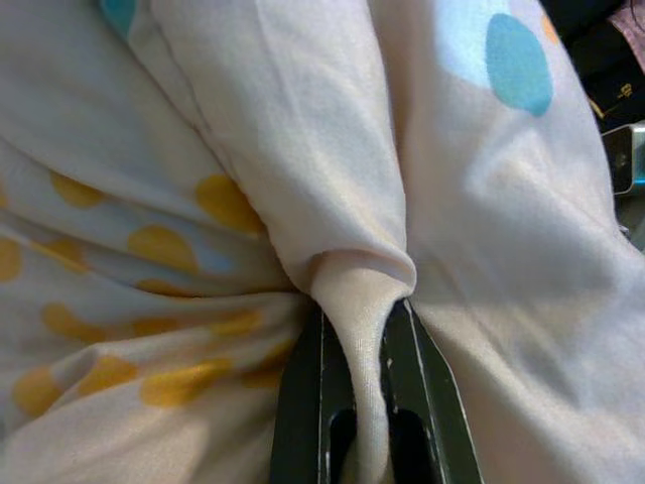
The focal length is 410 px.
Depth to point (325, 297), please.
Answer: 7.5 cm
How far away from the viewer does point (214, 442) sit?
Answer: 7.7 cm
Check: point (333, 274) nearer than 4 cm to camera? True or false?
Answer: false
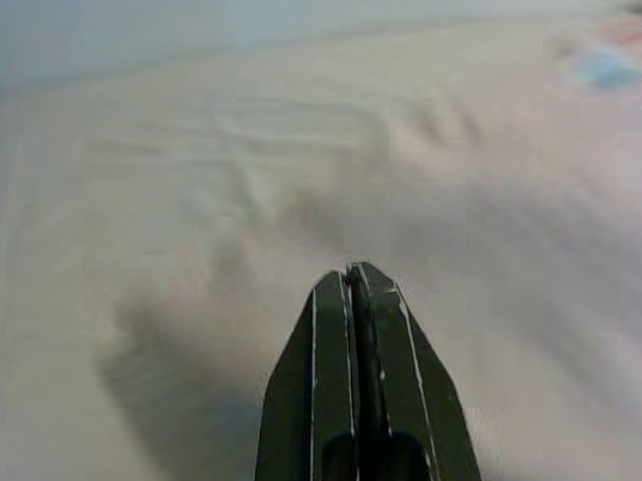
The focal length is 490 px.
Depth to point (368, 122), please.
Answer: 55.4 cm
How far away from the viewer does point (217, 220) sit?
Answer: 44.9 cm
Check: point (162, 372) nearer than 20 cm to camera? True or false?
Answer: false
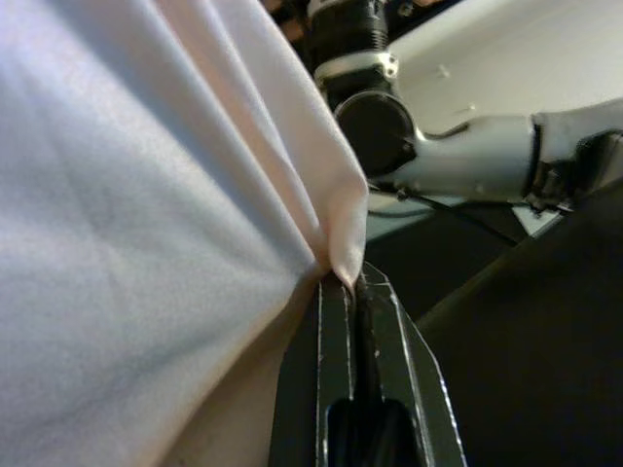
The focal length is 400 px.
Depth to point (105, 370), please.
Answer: 6.3 cm
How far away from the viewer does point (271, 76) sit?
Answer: 7.8 cm
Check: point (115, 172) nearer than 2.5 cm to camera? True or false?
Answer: false
